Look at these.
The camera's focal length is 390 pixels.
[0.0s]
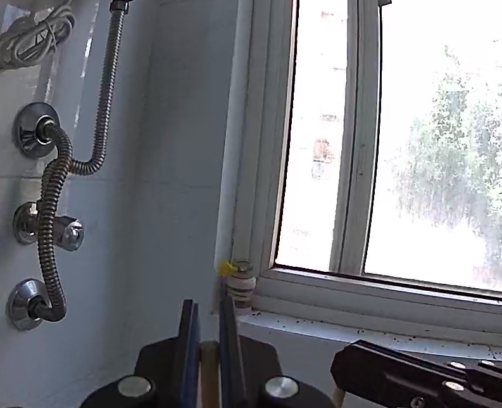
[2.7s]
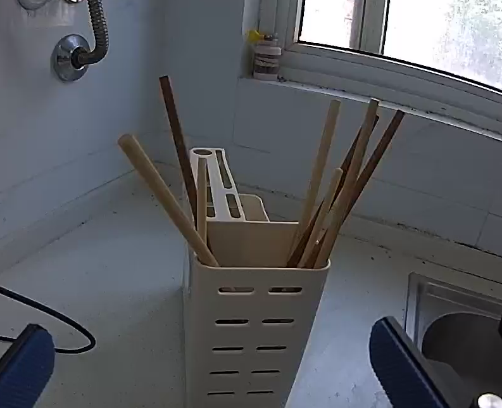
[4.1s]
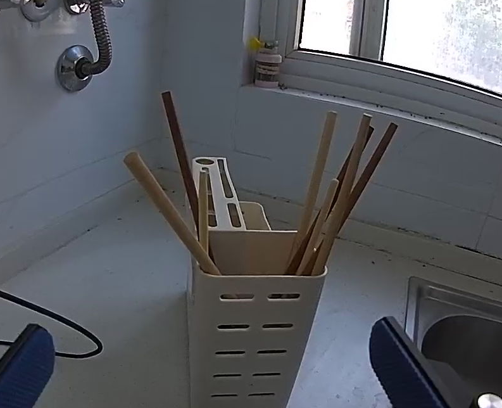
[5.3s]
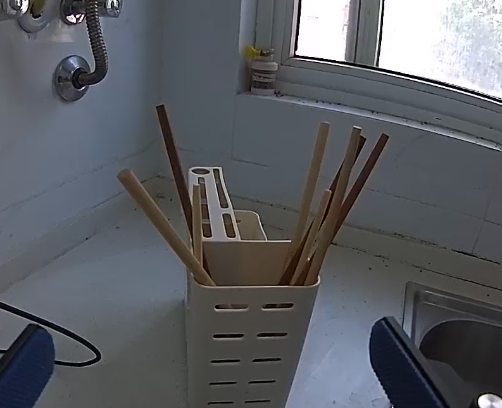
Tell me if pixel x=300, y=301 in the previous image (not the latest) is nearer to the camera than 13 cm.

No

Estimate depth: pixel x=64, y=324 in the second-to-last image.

37.6 cm

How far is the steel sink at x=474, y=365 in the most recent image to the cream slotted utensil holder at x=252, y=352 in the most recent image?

45.1 cm

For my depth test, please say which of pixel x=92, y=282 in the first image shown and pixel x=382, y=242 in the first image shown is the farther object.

Pixel x=382, y=242 in the first image shown

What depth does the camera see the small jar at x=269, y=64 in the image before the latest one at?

61.7 cm

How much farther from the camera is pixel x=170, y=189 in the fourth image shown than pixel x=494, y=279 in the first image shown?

18.6 cm

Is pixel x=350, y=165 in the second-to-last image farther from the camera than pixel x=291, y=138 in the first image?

No

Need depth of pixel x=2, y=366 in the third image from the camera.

7.6 cm

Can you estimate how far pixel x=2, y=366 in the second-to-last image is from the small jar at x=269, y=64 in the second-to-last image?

61.3 cm

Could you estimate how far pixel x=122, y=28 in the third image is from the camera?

52.9 cm

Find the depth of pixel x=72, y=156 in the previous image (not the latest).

51.0 cm

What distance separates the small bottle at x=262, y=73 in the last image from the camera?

62.5 cm

